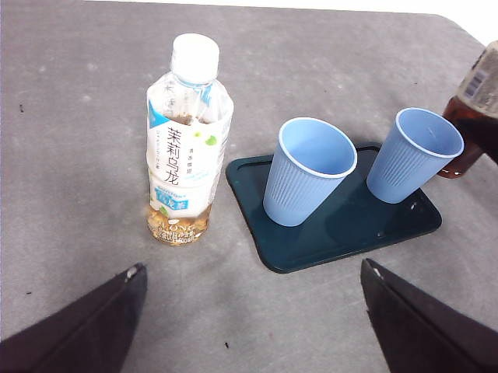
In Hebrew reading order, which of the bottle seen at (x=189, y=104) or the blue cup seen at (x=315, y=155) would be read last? the bottle
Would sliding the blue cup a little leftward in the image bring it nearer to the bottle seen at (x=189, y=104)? yes
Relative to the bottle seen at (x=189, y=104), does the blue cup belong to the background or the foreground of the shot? the background
